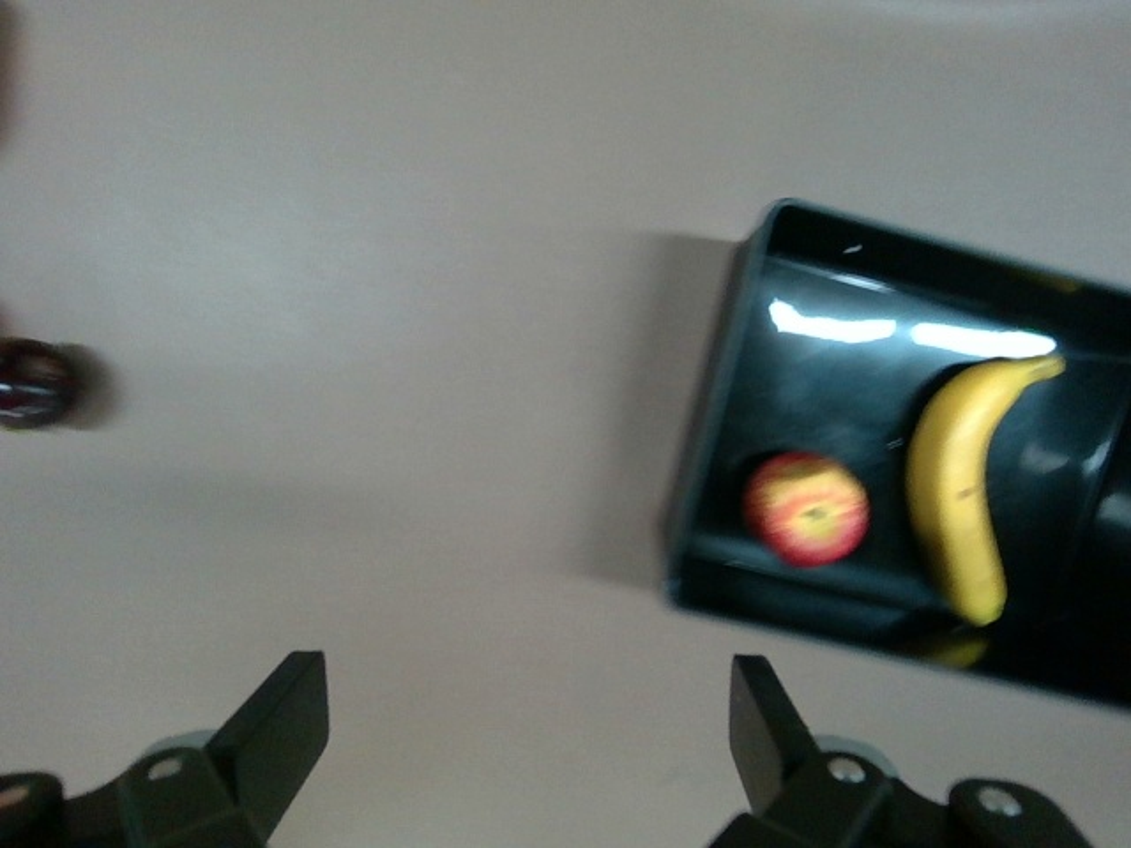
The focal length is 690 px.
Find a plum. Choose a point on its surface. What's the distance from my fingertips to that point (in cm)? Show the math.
Where the fingertips would meet: pixel (528, 690), depth ≈ 16.4 cm
Plum: pixel (32, 380), depth ≈ 43.2 cm
Ahead = object depth - fingertip depth = 43.2 - 16.4 = 26.8 cm
Right of the fingertips ≈ -33.3 cm
Down from the fingertips ≈ -9.5 cm
Total distance = √(ahead² + right² + down²) = √(26.8² + (-33.3)² + (-9.5)²) = 43.8 cm
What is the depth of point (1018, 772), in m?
0.522
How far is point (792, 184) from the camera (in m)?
0.463
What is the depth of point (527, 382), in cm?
47.9
